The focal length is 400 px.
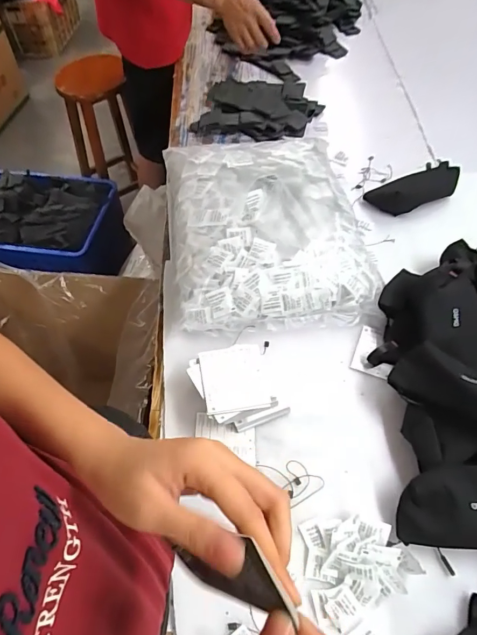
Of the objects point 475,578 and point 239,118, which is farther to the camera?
point 239,118

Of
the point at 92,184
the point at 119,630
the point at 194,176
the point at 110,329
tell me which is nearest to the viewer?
the point at 119,630

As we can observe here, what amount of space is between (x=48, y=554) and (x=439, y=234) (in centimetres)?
93.2

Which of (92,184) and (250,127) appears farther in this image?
(92,184)

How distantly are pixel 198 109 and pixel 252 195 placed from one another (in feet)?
1.568

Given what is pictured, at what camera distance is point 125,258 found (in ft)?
5.058

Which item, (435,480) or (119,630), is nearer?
(119,630)

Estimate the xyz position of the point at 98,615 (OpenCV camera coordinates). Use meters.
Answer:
(-0.092, 0.195, 0.229)

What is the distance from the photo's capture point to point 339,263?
712 mm

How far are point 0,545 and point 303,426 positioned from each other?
0.505m

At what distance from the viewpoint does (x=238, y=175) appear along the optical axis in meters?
0.807

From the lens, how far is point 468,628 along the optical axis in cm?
45.2

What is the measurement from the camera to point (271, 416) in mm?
602

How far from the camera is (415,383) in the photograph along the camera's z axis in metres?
0.595

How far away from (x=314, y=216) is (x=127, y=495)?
2.118 ft

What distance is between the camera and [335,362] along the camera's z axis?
682 mm

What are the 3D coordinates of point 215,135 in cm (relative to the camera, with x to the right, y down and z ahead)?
(-6.8, -43.6, 107.7)

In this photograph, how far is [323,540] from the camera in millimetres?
503

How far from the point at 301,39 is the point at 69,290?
1068 millimetres

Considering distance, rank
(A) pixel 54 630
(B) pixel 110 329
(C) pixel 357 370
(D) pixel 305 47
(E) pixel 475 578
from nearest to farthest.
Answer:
(A) pixel 54 630, (E) pixel 475 578, (C) pixel 357 370, (B) pixel 110 329, (D) pixel 305 47

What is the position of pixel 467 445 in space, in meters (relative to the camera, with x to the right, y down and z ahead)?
(0.303, 0.179, 0.557)

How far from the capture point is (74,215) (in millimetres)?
1509

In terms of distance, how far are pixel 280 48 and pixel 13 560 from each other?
1505 mm
